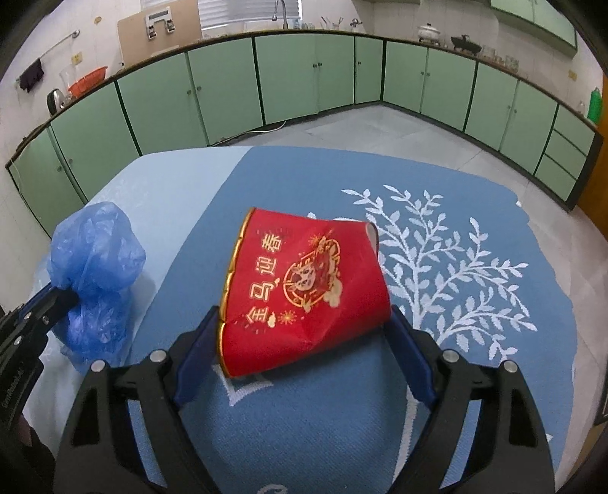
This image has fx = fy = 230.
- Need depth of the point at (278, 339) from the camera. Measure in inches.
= 3.6
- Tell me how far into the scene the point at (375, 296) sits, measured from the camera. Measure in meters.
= 0.090
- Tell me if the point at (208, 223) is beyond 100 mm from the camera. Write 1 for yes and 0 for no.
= 1
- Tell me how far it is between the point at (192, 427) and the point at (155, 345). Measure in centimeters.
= 5.7
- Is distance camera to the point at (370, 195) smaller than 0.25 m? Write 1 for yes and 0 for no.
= 1
